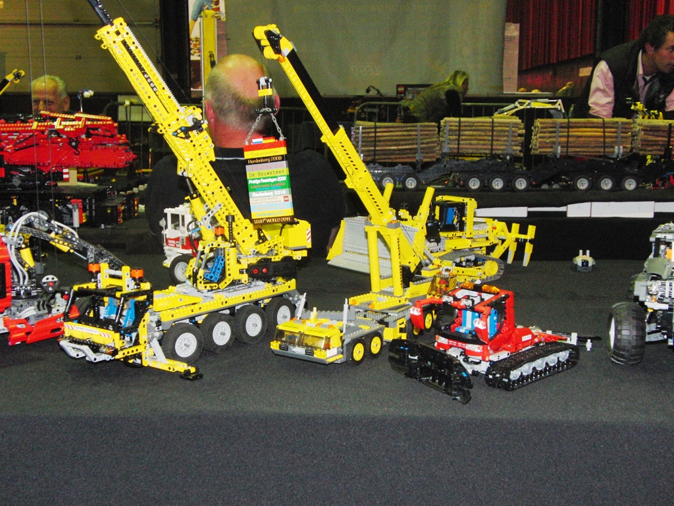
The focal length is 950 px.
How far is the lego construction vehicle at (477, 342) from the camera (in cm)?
146.1
